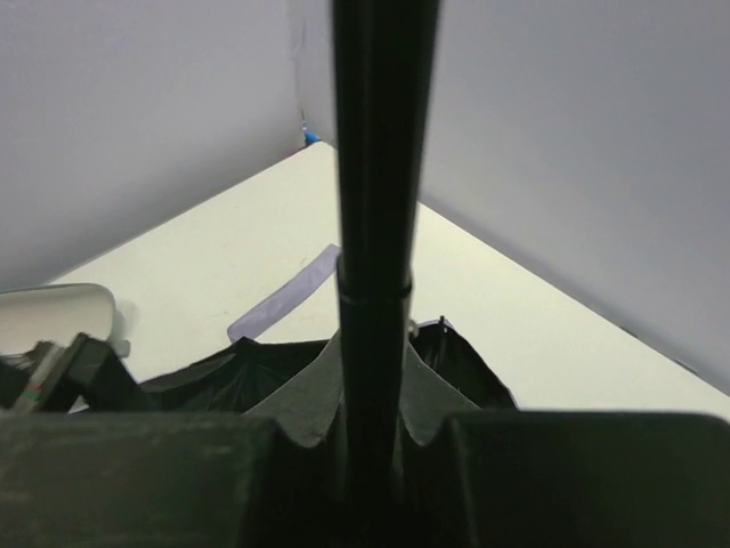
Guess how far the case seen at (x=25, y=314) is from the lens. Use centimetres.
55.4 cm
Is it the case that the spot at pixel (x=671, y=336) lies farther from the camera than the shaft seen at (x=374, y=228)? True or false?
true
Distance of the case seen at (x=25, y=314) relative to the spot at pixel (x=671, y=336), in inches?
27.8 in
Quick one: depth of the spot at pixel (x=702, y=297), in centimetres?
47.2 cm
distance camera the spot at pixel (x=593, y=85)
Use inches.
17.3 in
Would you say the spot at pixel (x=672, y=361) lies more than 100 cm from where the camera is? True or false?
false
